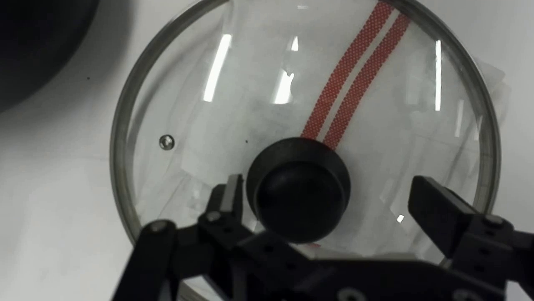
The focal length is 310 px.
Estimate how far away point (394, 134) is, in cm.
21.3
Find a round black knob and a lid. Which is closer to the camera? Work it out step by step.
Round black knob: pixel (297, 177), depth ≈ 17.2 cm
Lid: pixel (347, 73), depth ≈ 20.4 cm
Comparison: 17.2 < 20.4
Answer: round black knob
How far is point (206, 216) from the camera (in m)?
0.115
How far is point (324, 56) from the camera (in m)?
0.202
